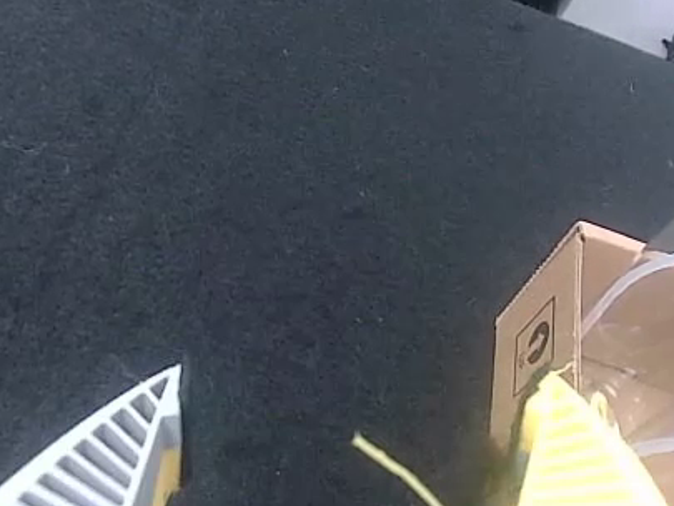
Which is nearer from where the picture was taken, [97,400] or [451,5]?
[97,400]

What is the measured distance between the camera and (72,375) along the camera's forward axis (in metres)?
0.197

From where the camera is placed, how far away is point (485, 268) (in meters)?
0.269

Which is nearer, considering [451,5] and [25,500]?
[25,500]

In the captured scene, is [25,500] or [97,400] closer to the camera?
[25,500]

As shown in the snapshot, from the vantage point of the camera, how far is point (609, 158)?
1.080ft

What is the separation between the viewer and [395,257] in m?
0.259

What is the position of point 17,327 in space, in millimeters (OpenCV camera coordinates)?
(-87, 20, 200)

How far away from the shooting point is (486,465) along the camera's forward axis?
22.2 centimetres

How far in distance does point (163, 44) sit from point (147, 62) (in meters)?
0.013

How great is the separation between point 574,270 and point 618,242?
1.3 centimetres

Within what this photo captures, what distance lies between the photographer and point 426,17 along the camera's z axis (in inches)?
13.94

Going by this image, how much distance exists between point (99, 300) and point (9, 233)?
0.112 ft

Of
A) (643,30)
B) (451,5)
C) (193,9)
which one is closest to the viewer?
(193,9)

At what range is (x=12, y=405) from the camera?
0.187 meters

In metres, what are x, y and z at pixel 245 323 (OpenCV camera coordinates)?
(-0.027, 0.021, 0.224)

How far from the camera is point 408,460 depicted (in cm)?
21.5

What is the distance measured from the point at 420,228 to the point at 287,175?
0.051 m

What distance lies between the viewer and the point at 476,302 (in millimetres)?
258

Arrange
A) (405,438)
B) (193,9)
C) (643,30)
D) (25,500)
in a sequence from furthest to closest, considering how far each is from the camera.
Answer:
(643,30) > (193,9) > (405,438) > (25,500)

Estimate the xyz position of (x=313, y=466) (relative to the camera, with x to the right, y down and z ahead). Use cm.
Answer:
(-0.6, 5.8, 20.4)

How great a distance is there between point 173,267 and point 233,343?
0.031 meters

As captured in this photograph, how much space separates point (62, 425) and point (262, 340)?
0.062 meters
